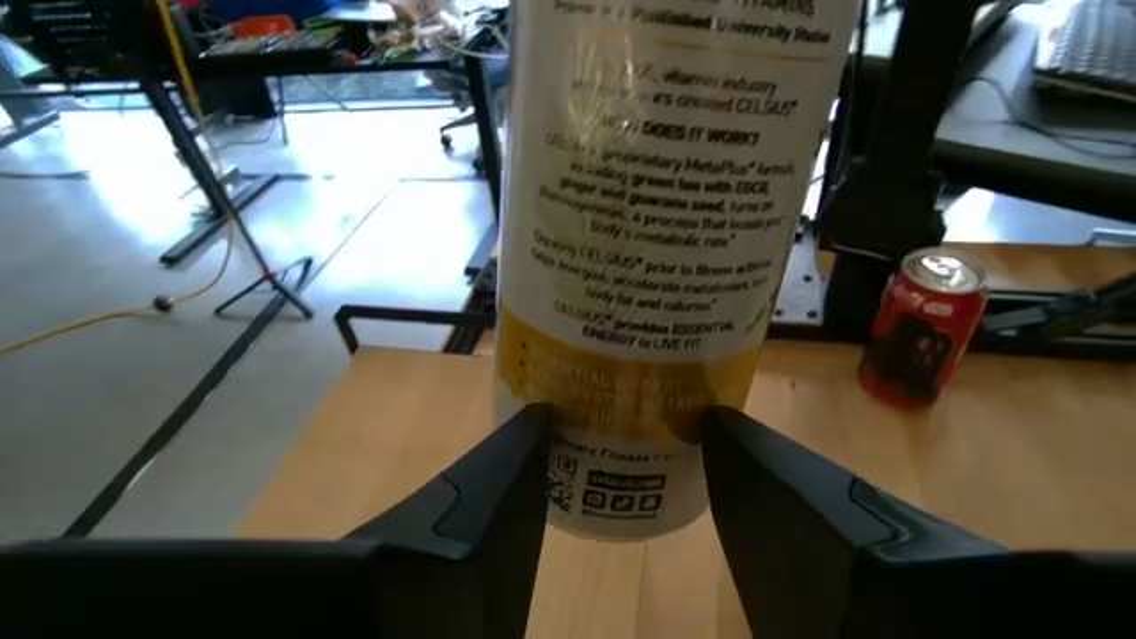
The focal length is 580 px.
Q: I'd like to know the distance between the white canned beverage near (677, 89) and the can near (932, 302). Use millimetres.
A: Estimated: 394 mm.
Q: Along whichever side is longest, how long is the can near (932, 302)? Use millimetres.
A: I'd guess 127 mm.
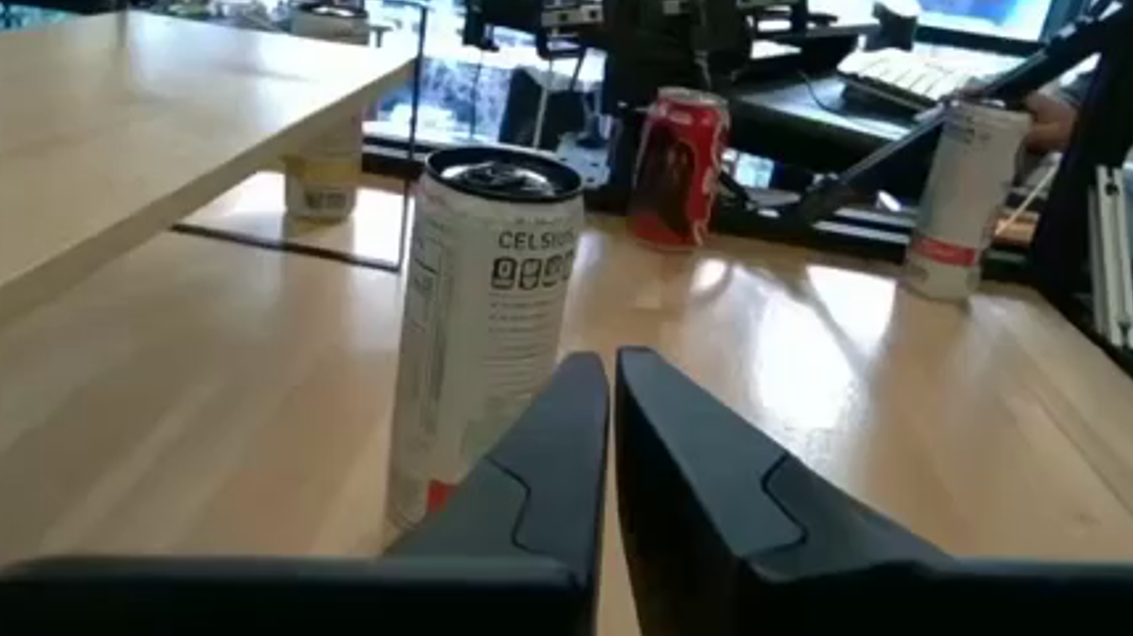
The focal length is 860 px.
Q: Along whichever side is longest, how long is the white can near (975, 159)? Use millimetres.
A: I'd guess 152 mm.
